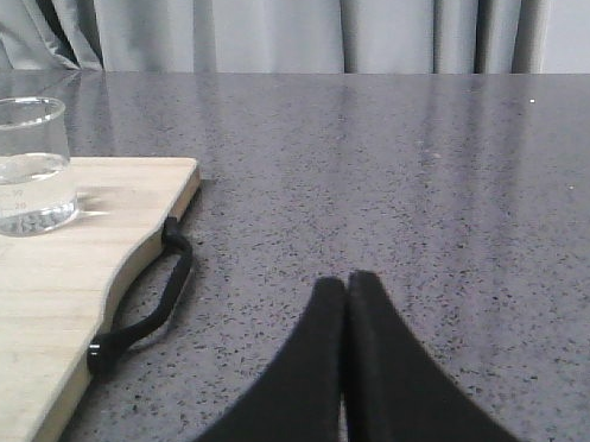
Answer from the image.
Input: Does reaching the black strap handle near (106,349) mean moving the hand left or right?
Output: left
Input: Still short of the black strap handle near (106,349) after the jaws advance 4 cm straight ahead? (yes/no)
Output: yes
